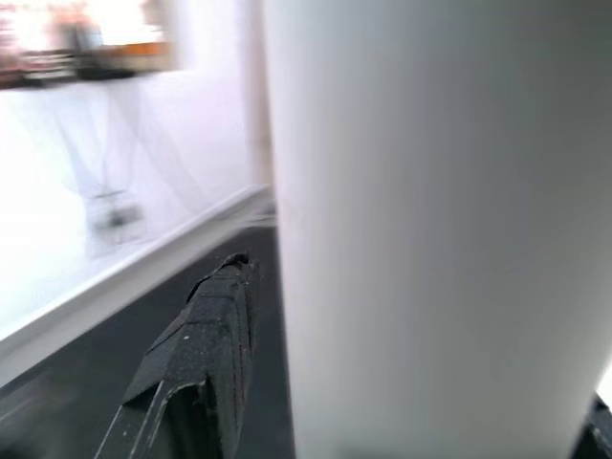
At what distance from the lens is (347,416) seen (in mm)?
65

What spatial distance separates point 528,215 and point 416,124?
0.02 meters

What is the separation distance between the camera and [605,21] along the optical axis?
4.0 cm

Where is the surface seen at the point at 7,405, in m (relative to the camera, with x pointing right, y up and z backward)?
(-0.250, -0.150, -0.321)

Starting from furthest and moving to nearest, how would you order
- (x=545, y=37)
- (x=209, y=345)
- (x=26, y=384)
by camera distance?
(x=26, y=384), (x=209, y=345), (x=545, y=37)

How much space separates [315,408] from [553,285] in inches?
1.67

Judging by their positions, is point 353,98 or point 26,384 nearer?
point 353,98

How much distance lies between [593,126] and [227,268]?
7.3 centimetres

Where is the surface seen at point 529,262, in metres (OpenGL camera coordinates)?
(0.030, -0.005, -0.052)

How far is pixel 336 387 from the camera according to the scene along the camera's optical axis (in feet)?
0.21

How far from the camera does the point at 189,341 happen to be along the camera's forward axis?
6.7 cm

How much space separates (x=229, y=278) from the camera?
8.5cm

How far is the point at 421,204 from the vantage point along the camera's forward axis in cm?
5.1

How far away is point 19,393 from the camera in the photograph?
0.33 metres

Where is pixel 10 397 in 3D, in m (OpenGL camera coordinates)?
(-0.253, -0.146, -0.329)

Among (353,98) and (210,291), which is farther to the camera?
(210,291)

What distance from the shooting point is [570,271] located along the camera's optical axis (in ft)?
0.17

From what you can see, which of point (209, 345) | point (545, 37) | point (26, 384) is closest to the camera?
point (545, 37)

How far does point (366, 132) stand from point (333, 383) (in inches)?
1.61

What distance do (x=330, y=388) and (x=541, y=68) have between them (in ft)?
0.18

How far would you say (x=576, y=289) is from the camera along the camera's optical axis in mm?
53
